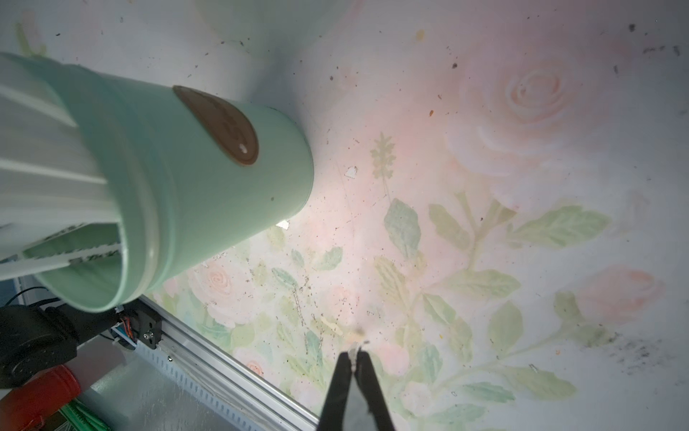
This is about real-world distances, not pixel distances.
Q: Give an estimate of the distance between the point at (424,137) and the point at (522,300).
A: 5.9 inches
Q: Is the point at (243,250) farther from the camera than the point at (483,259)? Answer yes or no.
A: Yes
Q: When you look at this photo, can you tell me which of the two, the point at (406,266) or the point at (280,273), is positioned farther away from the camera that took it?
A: The point at (280,273)
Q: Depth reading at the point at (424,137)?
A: 7.6 inches
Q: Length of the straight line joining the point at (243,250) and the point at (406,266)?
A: 7.5 inches
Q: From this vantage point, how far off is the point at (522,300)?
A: 7.9 inches
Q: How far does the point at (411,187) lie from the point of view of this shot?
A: 8.1 inches
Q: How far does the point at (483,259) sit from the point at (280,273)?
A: 8.2 inches
